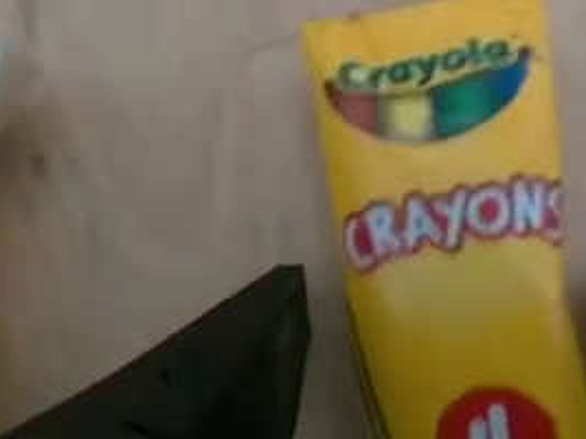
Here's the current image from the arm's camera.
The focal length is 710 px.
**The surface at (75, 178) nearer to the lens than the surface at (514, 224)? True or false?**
false

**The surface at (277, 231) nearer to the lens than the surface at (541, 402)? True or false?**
false

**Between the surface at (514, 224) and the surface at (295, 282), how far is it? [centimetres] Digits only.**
3.1

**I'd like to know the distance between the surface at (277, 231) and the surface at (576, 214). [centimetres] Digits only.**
4.5

